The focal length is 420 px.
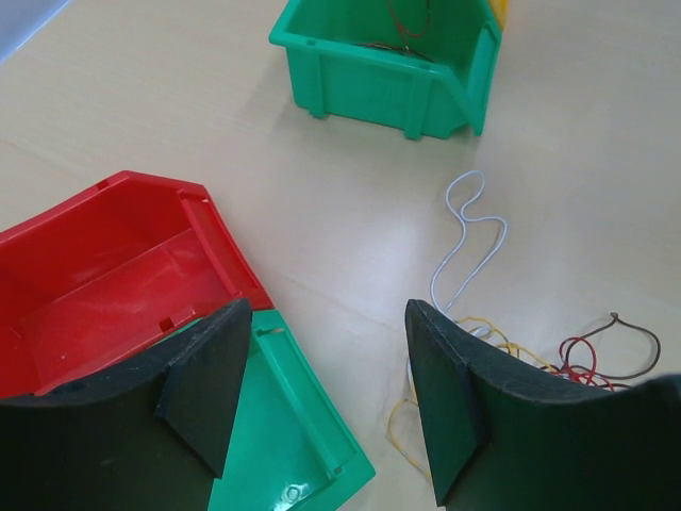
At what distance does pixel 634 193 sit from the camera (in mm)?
345

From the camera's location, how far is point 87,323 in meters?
0.31

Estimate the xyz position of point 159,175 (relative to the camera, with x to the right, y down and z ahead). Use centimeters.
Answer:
(-16.3, -7.6, 36.6)

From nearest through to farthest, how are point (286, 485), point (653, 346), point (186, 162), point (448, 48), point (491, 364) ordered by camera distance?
point (491, 364), point (286, 485), point (653, 346), point (186, 162), point (448, 48)

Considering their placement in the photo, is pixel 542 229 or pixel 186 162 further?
pixel 186 162

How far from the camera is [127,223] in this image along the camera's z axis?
0.30 m

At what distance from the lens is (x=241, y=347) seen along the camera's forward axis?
0.446ft

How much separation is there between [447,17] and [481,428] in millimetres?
401

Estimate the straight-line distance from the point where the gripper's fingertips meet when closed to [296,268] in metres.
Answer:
0.18

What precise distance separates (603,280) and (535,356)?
0.277ft

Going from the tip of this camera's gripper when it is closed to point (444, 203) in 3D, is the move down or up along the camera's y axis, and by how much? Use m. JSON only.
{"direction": "up", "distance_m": 0.064}

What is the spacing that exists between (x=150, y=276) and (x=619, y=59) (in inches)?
18.99

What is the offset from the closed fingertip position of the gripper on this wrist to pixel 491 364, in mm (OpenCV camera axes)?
(36, 5, -64)

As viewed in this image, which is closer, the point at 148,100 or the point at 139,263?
the point at 139,263

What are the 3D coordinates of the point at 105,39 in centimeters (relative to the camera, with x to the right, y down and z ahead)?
(-25.3, -23.6, 43.9)

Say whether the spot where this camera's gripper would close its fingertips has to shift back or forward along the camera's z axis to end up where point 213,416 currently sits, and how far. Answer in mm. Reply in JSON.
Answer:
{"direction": "back", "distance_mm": 41}

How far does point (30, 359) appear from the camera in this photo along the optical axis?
0.29 meters

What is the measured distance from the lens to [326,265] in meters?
0.33

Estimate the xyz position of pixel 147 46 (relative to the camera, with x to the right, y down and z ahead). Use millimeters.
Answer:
(-206, -226, 433)

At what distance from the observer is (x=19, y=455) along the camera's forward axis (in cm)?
4.9

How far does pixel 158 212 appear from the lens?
12.08 inches

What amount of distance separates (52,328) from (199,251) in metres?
0.12

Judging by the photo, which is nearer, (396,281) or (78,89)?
(396,281)

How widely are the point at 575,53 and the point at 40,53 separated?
1.805 ft

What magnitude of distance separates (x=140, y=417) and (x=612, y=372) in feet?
1.03

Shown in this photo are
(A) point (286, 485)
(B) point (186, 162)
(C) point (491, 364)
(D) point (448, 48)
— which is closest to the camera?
(C) point (491, 364)

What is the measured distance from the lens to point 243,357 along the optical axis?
138mm
